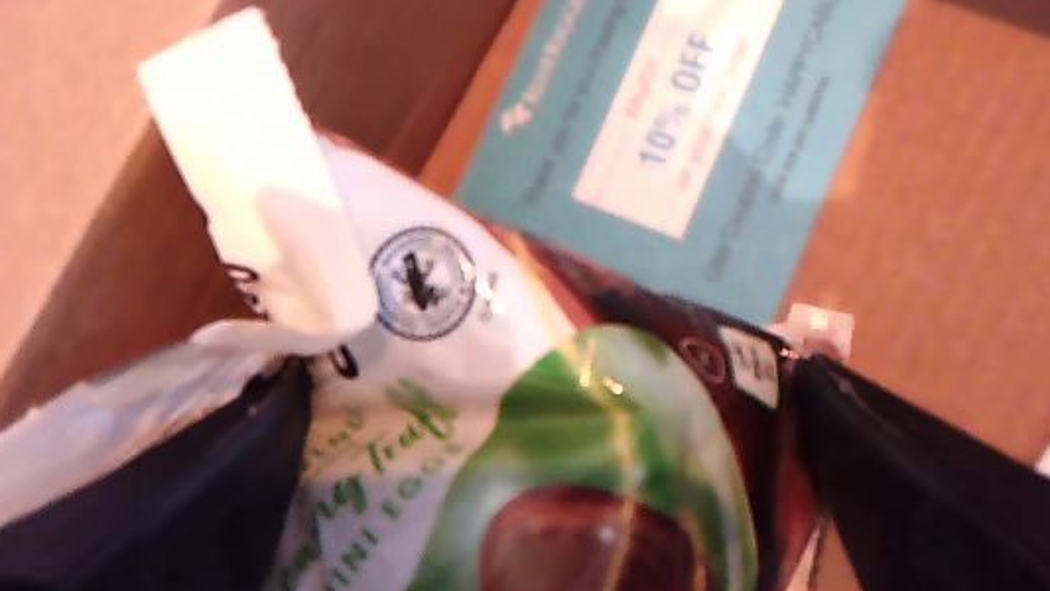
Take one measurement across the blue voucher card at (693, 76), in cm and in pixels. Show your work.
Real size ≈ 6.2 cm
Edges: (539, 11), (848, 141)
Size in pixels = √((848 - 539)² + (141 - 11)²) = 335 px
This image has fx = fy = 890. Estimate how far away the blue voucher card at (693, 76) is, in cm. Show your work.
Depth = focal length · real size / size in pixels = 890 · 6.2 / 335 = 16.5 cm
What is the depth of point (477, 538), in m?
0.102
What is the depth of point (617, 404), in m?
0.106
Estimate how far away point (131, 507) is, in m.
0.091
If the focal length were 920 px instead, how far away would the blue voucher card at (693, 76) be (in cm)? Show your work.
Depth = focal length · real size / size in pixels = 920 · 6.2 / 335 = 17.0 cm
